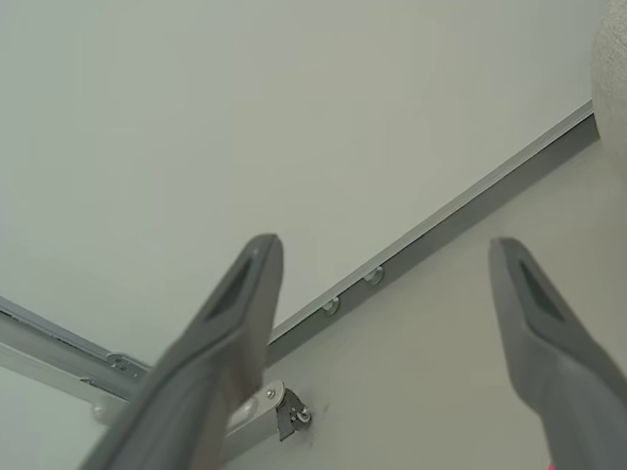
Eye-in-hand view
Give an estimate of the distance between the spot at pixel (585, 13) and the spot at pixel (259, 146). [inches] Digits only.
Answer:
17
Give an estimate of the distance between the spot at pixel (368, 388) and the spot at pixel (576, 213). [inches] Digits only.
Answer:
15
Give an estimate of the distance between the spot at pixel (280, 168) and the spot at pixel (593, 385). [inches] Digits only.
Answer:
26
